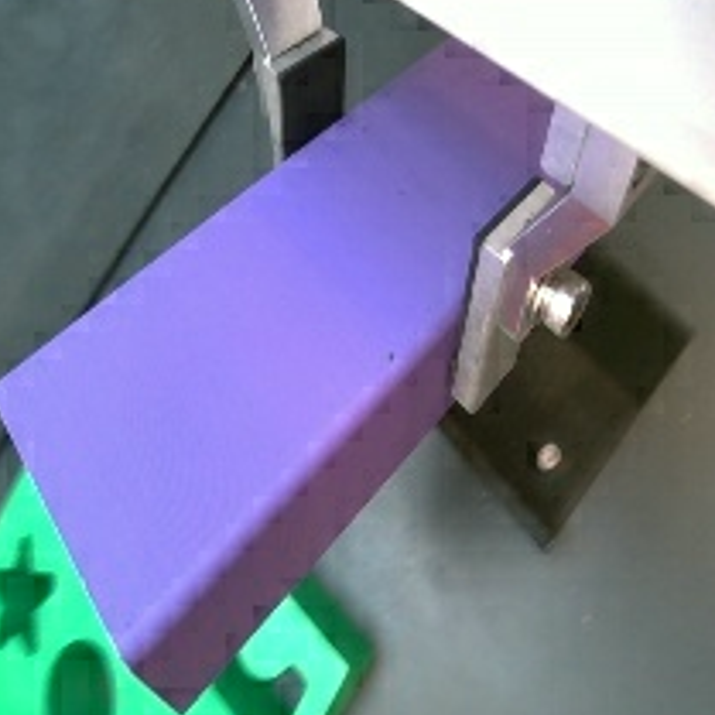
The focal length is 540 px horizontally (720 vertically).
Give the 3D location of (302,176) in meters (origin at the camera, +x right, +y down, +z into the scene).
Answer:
(-0.016, -0.039, 0.158)

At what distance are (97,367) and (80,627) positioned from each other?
244 millimetres

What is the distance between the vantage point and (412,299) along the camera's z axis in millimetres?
136

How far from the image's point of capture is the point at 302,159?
16.1 cm

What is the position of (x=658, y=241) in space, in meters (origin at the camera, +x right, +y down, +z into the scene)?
(0.167, -0.048, 0.299)

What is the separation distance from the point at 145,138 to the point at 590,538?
359mm

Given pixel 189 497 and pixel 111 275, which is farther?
pixel 111 275

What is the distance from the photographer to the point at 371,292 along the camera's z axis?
0.137 meters

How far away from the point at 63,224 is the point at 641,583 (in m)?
0.415

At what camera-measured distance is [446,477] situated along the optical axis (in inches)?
12.23

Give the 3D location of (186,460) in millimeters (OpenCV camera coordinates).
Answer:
(-37, 17, 114)

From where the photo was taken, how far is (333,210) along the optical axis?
151 millimetres

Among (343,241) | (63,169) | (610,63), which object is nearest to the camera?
(610,63)

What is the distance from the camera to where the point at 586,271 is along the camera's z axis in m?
0.279

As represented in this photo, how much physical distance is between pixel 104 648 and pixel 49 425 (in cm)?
23.2

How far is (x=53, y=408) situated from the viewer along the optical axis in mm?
119

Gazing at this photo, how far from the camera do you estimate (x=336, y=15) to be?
0.396 meters

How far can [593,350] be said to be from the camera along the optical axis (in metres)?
0.289

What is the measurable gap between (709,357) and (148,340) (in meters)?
0.280

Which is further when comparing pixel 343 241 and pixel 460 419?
pixel 460 419

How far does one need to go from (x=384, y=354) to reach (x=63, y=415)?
0.074m

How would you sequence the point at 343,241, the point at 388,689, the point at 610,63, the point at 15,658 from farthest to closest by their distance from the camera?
the point at 15,658 → the point at 388,689 → the point at 343,241 → the point at 610,63
